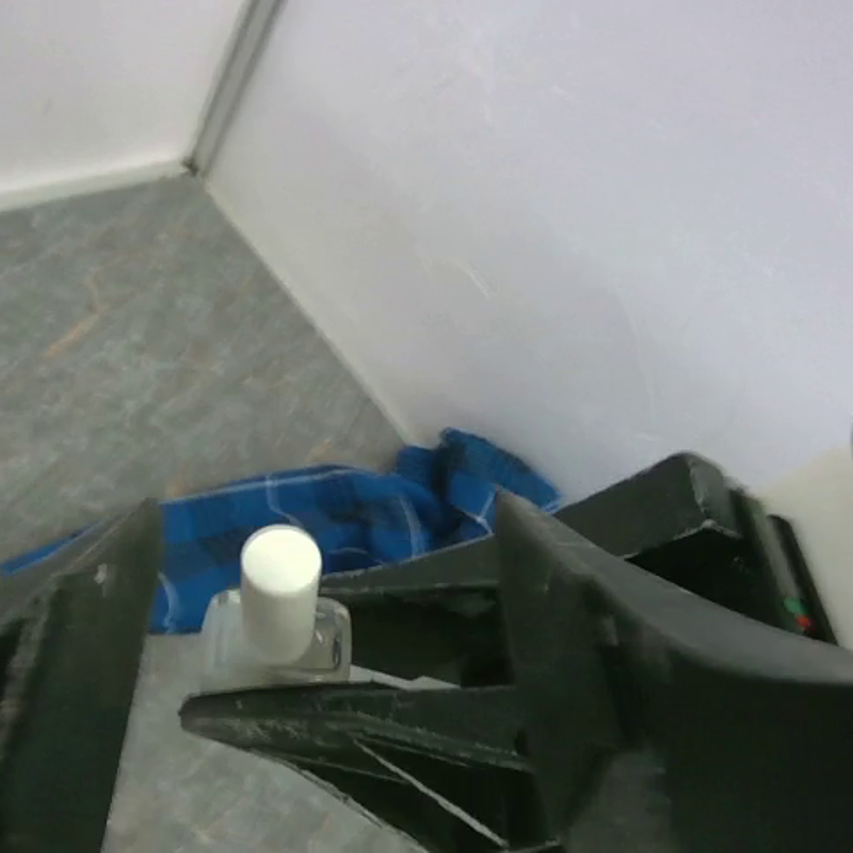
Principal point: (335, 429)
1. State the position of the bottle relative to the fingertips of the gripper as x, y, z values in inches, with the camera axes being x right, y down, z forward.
[-0.4, 0.9, -0.2]
